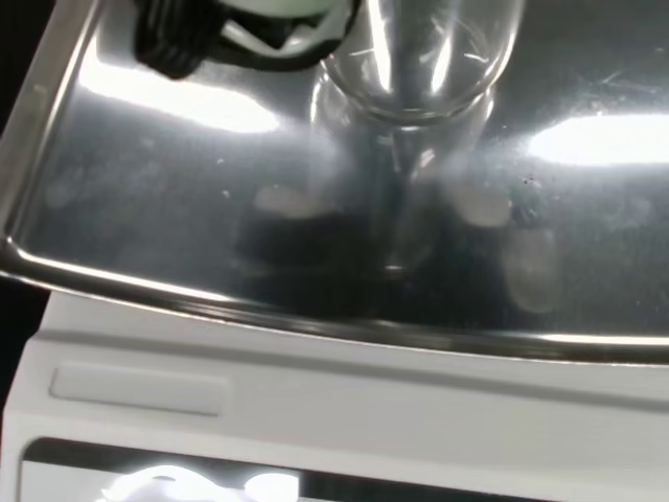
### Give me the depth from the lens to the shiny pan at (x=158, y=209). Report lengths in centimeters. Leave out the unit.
15.5

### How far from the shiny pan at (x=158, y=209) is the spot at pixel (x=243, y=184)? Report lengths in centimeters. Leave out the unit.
2.1

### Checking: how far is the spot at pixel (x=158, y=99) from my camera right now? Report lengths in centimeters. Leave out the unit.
16.9

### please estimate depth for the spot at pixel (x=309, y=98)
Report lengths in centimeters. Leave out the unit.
16.8

